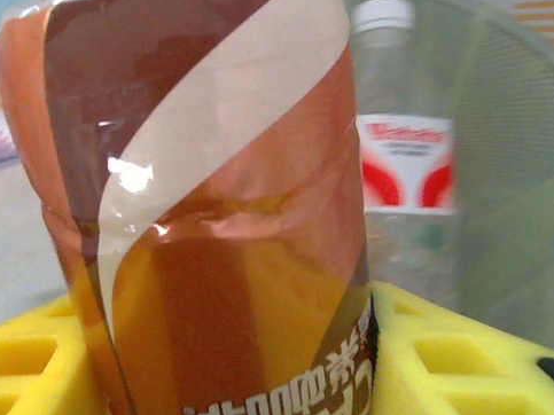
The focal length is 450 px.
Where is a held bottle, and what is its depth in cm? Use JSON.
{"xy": [210, 188], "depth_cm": 5.6}
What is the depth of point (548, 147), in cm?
22.7
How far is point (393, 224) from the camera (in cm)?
21.7
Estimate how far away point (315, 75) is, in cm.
6.2
